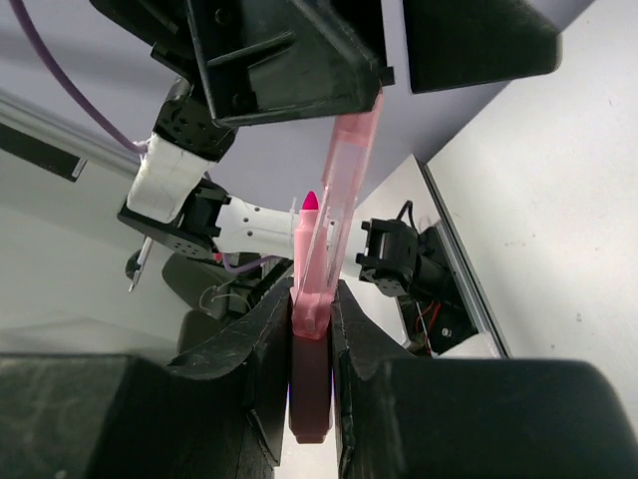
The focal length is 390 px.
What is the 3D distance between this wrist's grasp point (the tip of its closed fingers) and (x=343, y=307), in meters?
0.042

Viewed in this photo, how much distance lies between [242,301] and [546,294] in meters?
2.580

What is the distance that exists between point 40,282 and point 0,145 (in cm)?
192.1

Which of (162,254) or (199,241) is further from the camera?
(162,254)

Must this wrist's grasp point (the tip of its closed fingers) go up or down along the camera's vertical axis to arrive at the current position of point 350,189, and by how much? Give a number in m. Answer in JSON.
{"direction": "up", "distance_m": 0.032}

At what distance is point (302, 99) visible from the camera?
12.1 centimetres

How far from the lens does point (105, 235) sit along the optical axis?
2636 mm

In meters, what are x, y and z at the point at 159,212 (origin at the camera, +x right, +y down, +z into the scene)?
(-0.193, -0.028, 0.445)

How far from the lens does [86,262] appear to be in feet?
8.276

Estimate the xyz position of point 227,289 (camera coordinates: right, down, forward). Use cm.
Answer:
(-70.6, 37.5, 276.4)

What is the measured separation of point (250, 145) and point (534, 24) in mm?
652

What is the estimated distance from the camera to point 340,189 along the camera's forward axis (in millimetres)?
109

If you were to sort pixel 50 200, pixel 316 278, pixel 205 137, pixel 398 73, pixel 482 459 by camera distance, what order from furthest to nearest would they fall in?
pixel 50 200
pixel 398 73
pixel 205 137
pixel 316 278
pixel 482 459

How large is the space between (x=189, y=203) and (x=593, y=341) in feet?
1.553

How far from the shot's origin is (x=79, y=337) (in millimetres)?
2415

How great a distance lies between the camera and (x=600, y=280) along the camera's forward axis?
0.398 metres

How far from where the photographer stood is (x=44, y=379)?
0.107 ft

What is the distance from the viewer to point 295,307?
120 millimetres

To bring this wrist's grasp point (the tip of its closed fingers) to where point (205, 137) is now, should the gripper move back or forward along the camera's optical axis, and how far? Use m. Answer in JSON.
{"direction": "forward", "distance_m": 0.153}

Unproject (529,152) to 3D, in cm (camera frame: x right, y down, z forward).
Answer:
(28.0, -11.7, 53.8)

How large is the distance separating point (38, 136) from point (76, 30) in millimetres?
190

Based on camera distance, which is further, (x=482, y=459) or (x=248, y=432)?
(x=248, y=432)

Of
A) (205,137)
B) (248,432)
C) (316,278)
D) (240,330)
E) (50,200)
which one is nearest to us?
(248,432)

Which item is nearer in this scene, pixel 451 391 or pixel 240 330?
pixel 451 391

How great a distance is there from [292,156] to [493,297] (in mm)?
445

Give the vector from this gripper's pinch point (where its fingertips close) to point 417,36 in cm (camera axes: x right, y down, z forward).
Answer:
(4.4, -10.5, 1.9)

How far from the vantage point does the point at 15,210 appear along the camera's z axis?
7.830 ft
